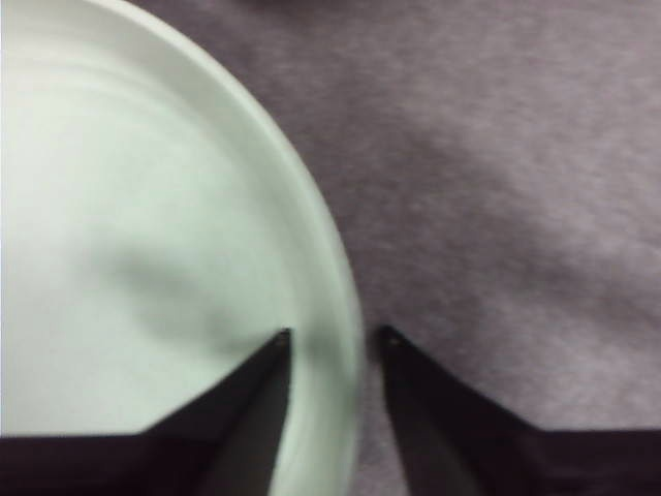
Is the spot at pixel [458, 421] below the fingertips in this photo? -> Yes.
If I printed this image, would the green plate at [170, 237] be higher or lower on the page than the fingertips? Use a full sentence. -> The green plate at [170, 237] is higher in the image.
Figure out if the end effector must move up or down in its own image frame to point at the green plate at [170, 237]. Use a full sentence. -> Pointing the TCP at the green plate at [170, 237] means moving it in the image up.
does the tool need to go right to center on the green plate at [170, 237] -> No.
